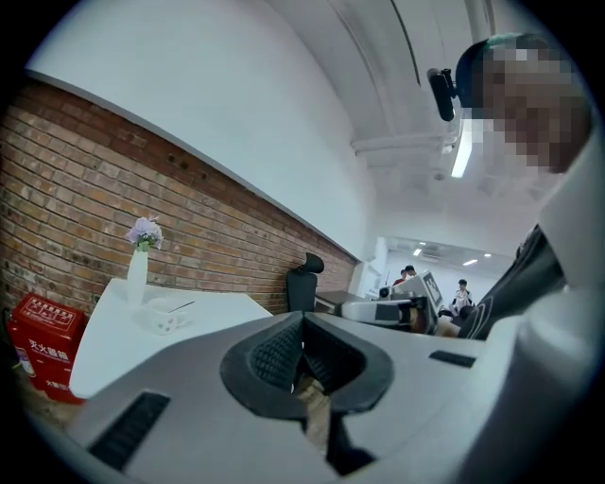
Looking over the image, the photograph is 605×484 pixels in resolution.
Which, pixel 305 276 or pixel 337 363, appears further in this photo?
pixel 305 276

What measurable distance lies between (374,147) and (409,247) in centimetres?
622.5

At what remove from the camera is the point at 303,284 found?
1.329m

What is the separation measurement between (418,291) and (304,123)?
134.1 centimetres

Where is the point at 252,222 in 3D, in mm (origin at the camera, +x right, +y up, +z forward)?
(-345, 134, 952)

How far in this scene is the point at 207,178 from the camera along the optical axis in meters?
0.667

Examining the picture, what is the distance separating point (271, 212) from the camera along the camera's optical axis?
1066 mm

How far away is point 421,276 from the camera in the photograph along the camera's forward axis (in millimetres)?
177

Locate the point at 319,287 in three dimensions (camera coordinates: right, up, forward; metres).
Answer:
(0.218, -0.619, 1.865)

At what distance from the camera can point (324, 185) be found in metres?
1.340

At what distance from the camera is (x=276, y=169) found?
0.864m

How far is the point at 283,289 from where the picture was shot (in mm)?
1302

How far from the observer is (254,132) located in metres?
0.686

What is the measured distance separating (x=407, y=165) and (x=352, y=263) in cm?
220.9

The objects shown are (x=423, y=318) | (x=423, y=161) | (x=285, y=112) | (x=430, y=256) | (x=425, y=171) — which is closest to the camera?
(x=423, y=318)

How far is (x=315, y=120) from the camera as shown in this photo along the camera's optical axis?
1.075 m

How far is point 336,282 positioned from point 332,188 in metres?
1.529

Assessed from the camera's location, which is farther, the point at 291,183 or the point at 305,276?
the point at 305,276

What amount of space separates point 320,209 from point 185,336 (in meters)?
1.311

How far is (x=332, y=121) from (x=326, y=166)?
59.7 centimetres

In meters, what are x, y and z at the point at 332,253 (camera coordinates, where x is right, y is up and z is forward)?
(0.420, -0.170, 2.009)

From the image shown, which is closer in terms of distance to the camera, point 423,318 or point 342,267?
point 423,318

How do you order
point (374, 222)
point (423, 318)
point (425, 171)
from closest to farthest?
point (423, 318), point (425, 171), point (374, 222)
